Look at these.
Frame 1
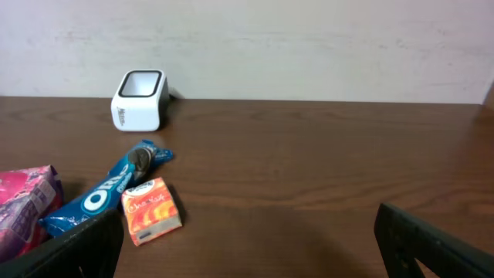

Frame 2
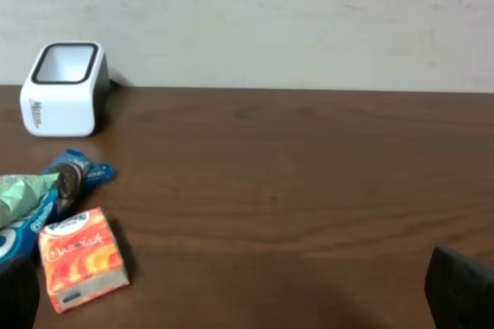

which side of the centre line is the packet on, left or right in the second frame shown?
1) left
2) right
1

